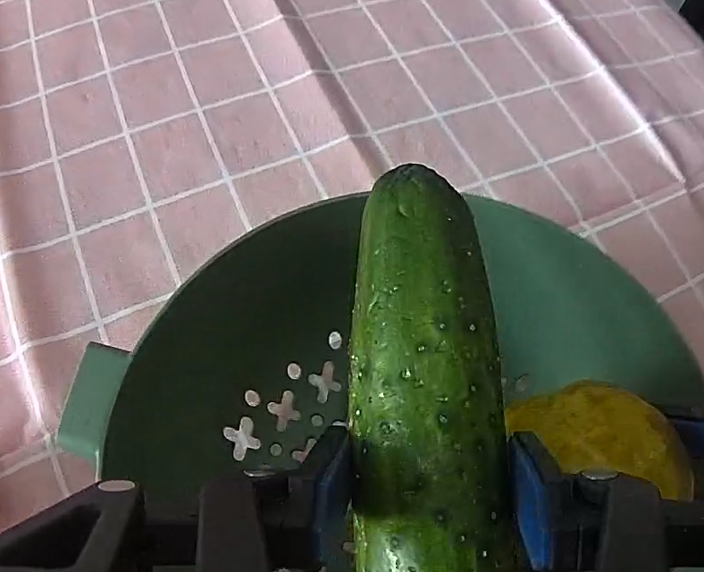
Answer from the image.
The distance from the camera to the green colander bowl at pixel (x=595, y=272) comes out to 0.223m.
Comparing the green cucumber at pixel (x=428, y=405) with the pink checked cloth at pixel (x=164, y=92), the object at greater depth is the pink checked cloth.
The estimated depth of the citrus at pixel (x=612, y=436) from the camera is 0.156m.
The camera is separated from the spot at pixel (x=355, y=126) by 0.328m.
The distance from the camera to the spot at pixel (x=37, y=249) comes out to 0.281m.
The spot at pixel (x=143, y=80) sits 0.329m from the camera.
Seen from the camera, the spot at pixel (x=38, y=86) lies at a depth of 0.322m.
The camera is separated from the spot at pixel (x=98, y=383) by 0.179m.
